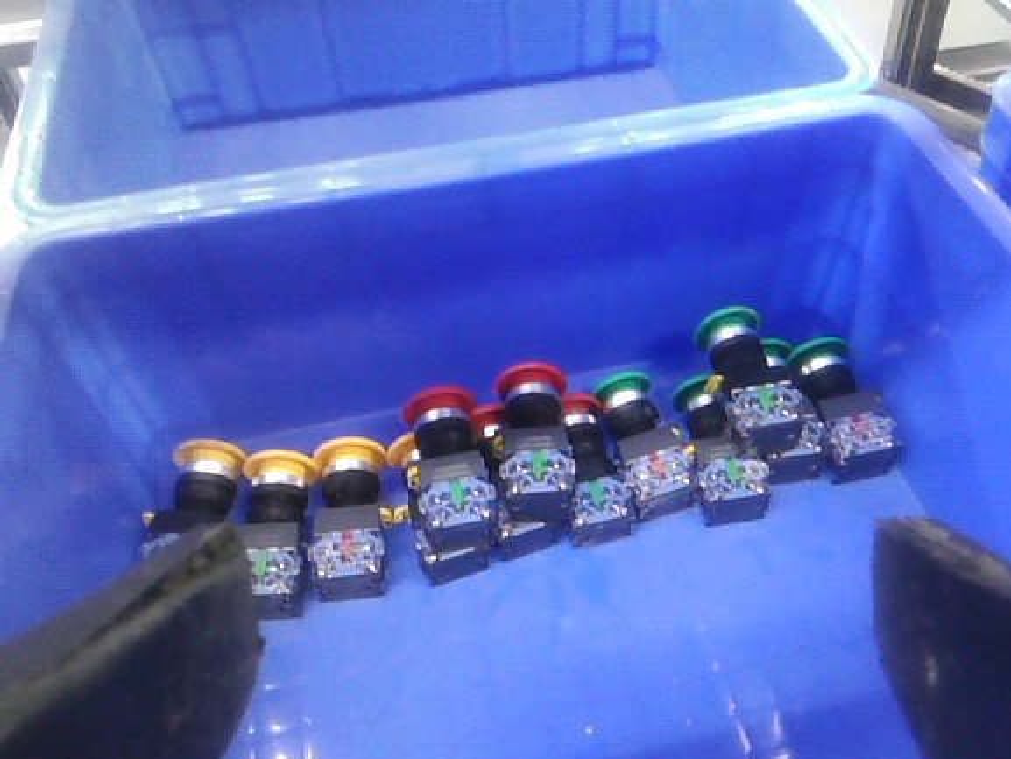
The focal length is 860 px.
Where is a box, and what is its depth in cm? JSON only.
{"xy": [165, 104], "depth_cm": 64.1}
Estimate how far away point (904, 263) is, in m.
0.432
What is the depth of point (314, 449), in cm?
47.9
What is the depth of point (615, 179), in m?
0.412
